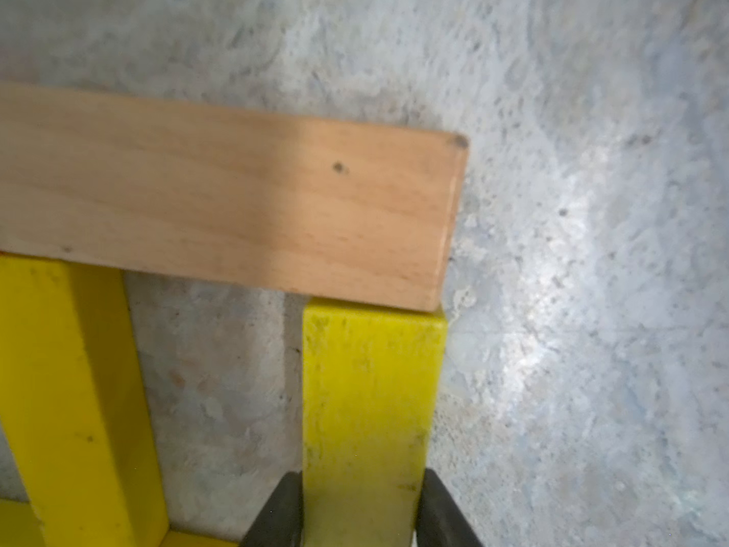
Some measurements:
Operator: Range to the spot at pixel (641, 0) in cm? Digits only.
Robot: 6.1
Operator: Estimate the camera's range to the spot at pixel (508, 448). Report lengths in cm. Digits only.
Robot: 8.9
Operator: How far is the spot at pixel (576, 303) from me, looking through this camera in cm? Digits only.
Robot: 7.7
